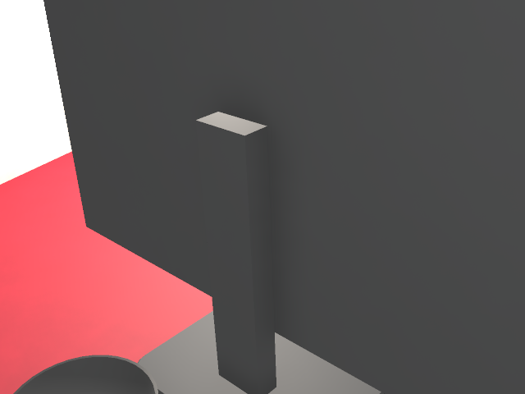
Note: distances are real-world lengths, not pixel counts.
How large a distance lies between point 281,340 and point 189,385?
0.11 meters

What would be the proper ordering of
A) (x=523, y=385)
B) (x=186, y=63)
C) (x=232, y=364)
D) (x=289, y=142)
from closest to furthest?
1. (x=523, y=385)
2. (x=289, y=142)
3. (x=186, y=63)
4. (x=232, y=364)

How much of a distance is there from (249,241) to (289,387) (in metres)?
0.18

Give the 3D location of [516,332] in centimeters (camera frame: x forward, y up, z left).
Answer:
(41.0, -8.7, -16.3)

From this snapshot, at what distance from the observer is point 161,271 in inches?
32.51

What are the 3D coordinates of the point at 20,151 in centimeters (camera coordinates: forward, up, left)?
(109.9, 7.8, 41.6)

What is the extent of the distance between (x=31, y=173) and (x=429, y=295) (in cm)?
85.0

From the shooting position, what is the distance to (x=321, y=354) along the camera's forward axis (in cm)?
55.7

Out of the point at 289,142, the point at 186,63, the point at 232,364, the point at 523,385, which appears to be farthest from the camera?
the point at 232,364

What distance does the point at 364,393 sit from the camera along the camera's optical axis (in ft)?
2.00

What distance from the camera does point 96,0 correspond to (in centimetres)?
59.5

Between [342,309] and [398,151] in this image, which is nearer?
[398,151]

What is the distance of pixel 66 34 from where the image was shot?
65.4 cm

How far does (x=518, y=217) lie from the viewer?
1.246ft

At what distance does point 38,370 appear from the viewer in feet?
2.19

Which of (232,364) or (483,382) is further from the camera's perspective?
(232,364)

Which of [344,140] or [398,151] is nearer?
[398,151]

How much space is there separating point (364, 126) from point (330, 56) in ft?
0.17

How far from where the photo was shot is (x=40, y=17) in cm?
107.3

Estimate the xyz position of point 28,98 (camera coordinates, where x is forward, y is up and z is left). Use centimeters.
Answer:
(108.8, 16.7, 39.9)

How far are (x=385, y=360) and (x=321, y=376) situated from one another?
0.466 feet

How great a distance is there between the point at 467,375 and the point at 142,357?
347 mm

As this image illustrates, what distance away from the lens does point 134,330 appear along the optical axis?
721 millimetres
